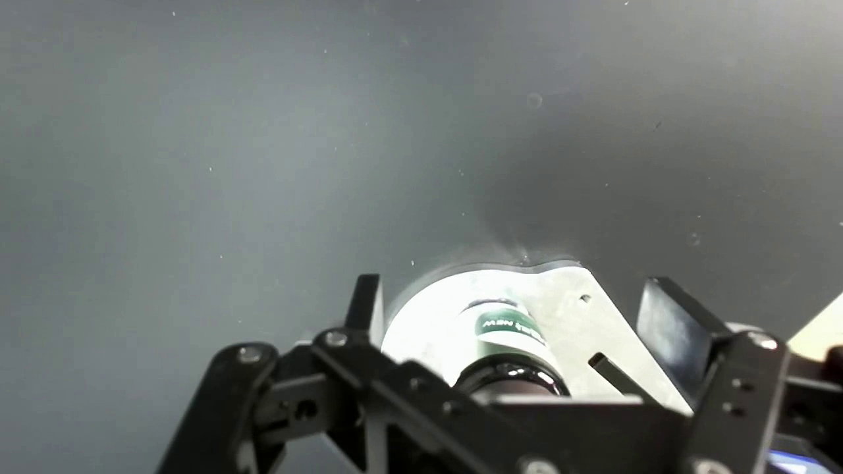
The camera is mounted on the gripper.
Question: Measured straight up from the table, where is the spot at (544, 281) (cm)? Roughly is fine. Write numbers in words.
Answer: two centimetres

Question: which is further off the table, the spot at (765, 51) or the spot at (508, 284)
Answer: the spot at (508, 284)

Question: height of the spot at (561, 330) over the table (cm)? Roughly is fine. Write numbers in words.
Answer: two centimetres

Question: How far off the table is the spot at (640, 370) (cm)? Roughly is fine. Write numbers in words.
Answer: two centimetres

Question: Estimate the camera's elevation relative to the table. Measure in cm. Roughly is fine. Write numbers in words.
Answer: thirty-two centimetres

